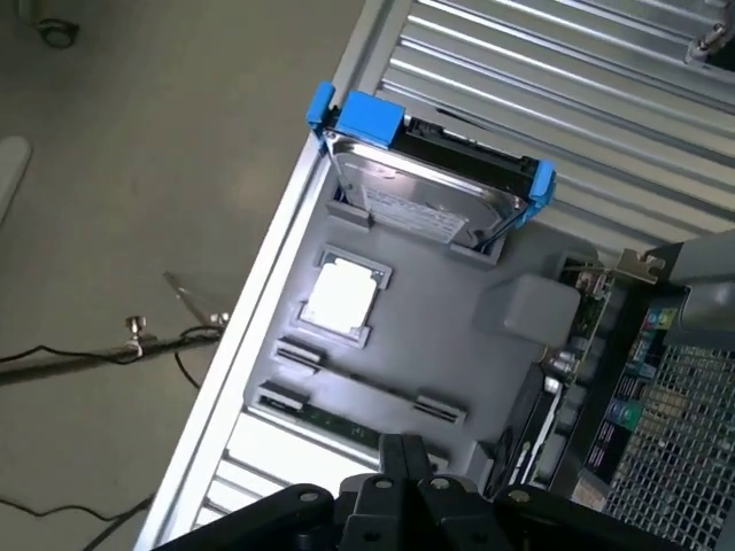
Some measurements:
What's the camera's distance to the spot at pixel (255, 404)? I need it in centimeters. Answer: 32 cm
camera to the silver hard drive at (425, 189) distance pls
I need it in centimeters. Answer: 22 cm
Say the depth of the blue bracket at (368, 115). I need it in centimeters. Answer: 20 cm
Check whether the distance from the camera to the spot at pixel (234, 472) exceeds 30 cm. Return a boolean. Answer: True
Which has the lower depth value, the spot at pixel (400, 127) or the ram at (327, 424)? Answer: The spot at pixel (400, 127)
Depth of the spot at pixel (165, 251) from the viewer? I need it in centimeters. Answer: 125 cm
